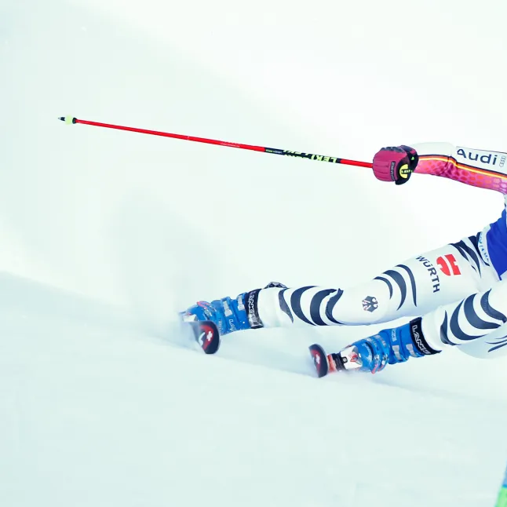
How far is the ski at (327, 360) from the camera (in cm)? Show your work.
Opposite edges: (313, 344), (324, 376)
Actual size ≈ 11.1 cm
Apparent size = √((324 − 313)² + (376 − 344)²) = 34 px
Focal length ≈ 8740 px
Depth = focal length × actual size ÷ apparent size = 8740 × 11.1 ÷ 34 = 2853.4 cm
